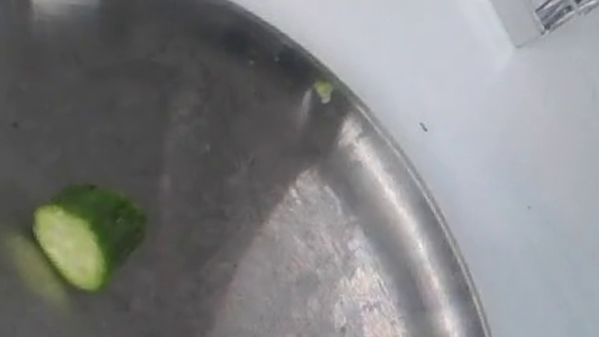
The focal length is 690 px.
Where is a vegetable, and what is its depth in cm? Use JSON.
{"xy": [89, 230], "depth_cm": 16.1}
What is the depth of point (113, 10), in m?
0.197
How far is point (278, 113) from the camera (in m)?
0.232
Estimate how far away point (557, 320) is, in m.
0.318
